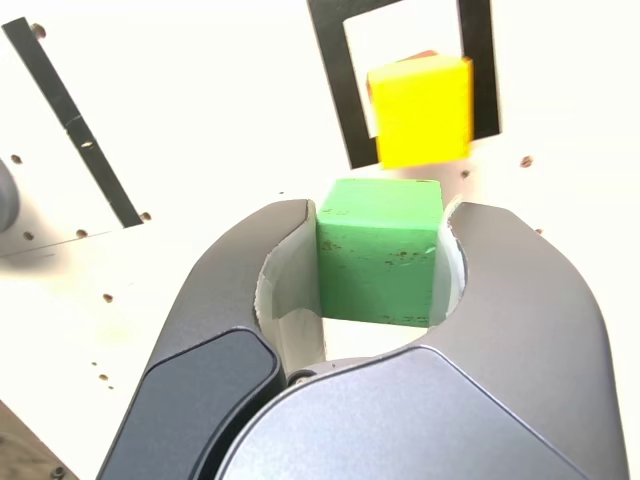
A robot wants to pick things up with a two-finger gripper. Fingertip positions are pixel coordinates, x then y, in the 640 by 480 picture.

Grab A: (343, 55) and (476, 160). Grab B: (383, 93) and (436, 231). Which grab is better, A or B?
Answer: A

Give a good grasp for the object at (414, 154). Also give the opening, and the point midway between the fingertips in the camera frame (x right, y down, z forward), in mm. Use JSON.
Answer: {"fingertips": [[352, 115], [481, 96]], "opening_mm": 62, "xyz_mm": [49, -67, 193]}

